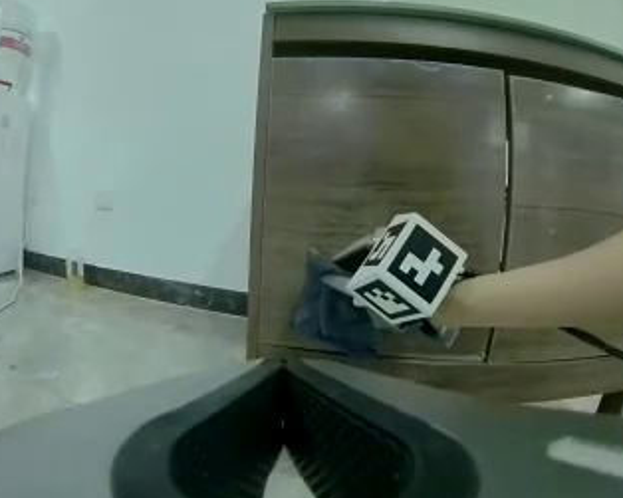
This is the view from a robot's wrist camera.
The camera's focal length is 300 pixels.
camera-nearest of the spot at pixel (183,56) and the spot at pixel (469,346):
the spot at pixel (469,346)
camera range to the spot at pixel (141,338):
75.5 centimetres
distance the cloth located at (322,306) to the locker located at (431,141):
27.6 centimetres
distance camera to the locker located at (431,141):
39.6 centimetres
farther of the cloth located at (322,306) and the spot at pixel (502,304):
the cloth located at (322,306)
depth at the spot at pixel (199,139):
91.9 centimetres
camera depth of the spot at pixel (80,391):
48.6 centimetres
